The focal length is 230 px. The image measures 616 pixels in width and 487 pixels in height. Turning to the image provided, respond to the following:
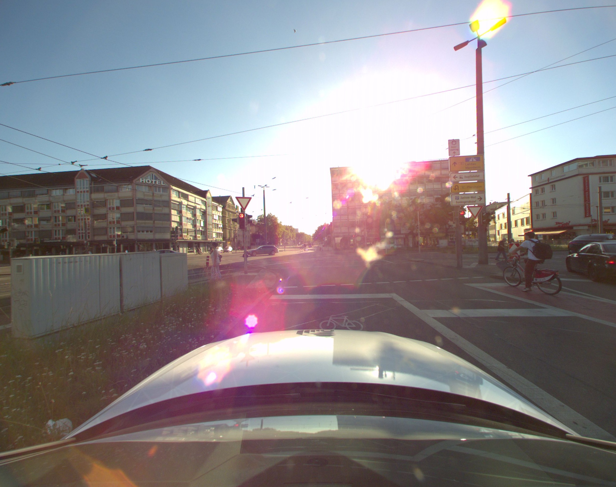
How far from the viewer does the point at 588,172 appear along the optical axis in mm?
42632

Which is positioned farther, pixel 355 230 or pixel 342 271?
pixel 355 230

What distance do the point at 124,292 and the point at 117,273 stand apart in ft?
1.26

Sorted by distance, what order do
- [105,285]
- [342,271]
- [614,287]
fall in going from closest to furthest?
[105,285] → [614,287] → [342,271]

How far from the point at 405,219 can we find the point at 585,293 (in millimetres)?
54315

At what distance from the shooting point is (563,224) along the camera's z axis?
4449cm

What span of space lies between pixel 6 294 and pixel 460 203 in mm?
20390

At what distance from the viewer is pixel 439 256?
2081 cm

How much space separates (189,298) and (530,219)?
7436cm

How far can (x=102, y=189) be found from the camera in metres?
50.0

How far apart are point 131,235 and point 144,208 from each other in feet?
21.1

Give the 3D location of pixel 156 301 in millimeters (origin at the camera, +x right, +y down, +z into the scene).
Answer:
(-3308, 1245, 4908)

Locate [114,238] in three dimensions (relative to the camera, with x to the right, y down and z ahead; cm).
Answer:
(-4267, -71, 4979)

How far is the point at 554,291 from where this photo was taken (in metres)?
6.31

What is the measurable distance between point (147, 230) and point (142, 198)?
22.9ft

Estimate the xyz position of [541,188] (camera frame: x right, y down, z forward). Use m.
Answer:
(50.84, -11.79, 51.14)

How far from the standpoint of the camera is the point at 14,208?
53.1 metres

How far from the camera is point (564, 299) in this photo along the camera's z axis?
19.0ft

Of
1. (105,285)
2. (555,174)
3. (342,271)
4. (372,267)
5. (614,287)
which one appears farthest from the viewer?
(555,174)

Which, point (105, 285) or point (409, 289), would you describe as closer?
point (105, 285)

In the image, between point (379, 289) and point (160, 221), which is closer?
point (379, 289)

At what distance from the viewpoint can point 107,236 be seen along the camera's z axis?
1978 inches

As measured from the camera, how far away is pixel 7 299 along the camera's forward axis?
7394mm
